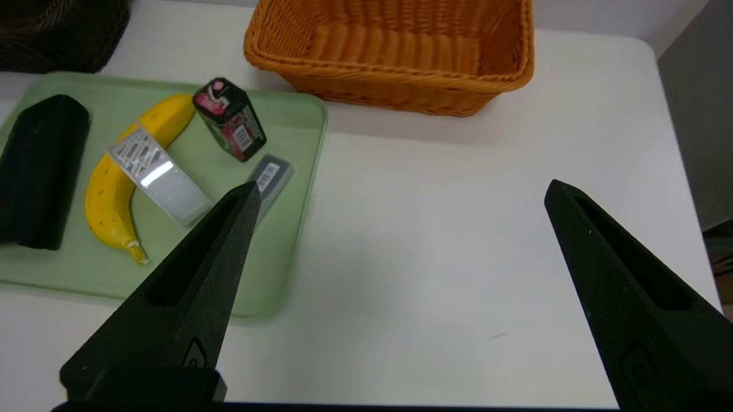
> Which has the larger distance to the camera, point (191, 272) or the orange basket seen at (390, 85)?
The orange basket seen at (390, 85)
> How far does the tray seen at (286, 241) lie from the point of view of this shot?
Approx. 14.8 inches
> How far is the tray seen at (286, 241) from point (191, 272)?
Approx. 11.6 inches
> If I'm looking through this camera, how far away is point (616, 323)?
Approx. 3.2 inches
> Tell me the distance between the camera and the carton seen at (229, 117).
Approx. 13.9 inches
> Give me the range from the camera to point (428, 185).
Approx. 15.9 inches
